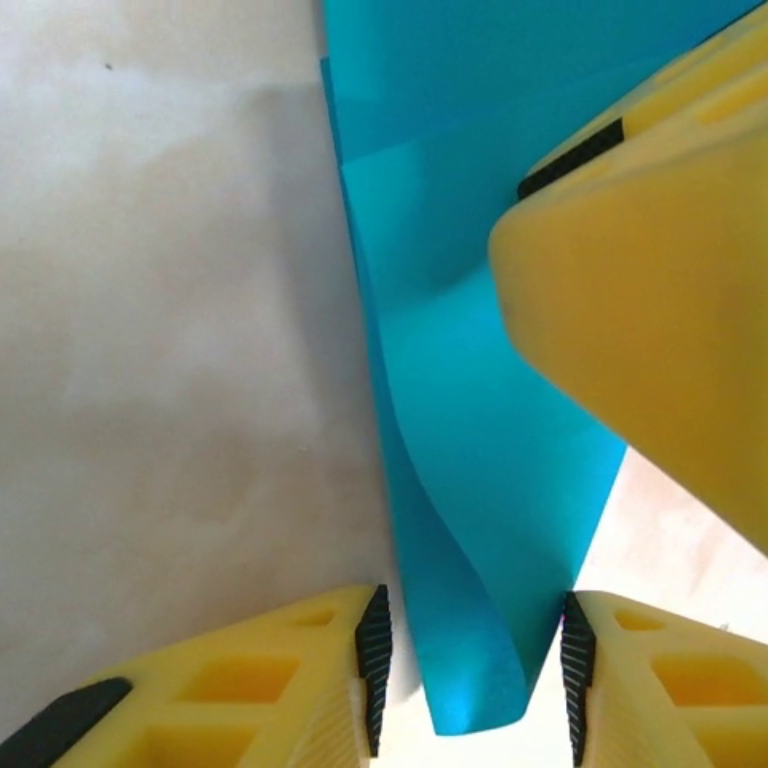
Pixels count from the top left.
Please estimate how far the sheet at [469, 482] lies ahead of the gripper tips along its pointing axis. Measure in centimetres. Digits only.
0.9
